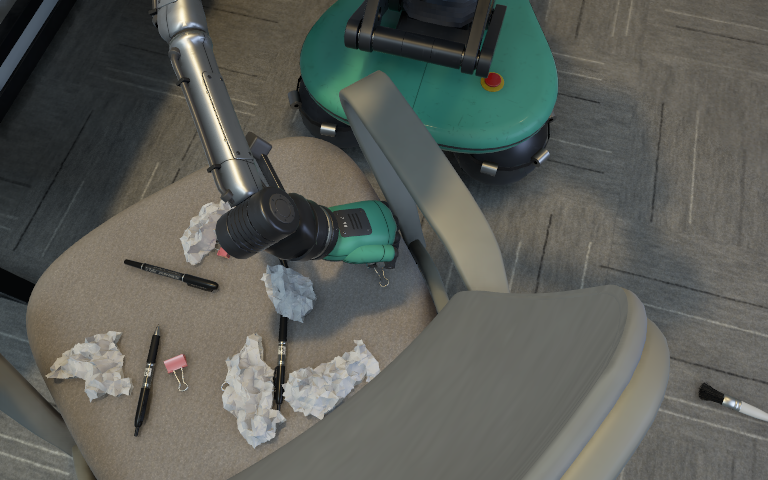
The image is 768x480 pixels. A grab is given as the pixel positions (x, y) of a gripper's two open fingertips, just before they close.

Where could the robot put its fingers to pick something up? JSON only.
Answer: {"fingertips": [[134, 392], [158, 391]]}

